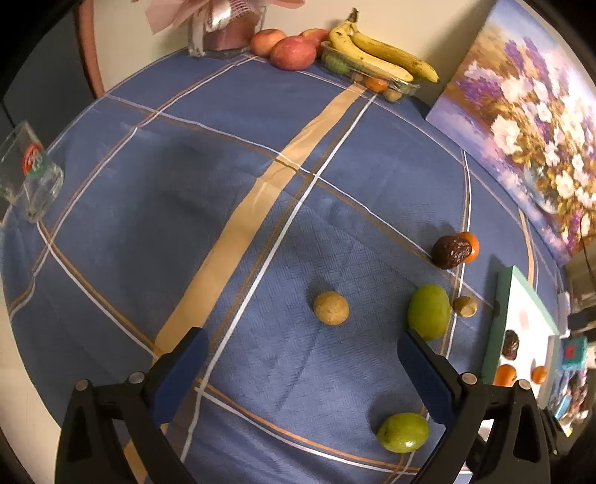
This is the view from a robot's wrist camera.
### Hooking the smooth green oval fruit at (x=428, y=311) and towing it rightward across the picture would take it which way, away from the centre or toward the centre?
away from the centre

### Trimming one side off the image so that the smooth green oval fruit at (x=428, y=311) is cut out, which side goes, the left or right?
right

